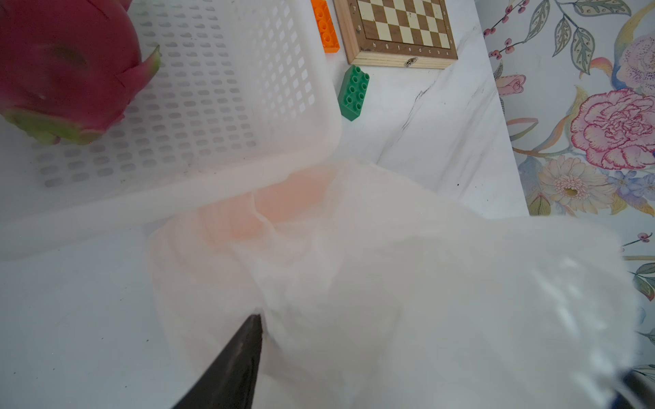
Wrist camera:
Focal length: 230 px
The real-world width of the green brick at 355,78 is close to 36 millimetres.
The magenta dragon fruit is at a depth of 133 millimetres.
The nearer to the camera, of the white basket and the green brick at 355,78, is the white basket.
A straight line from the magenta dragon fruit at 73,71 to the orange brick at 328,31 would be 284 millimetres long.
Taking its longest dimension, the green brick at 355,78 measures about 69 millimetres.
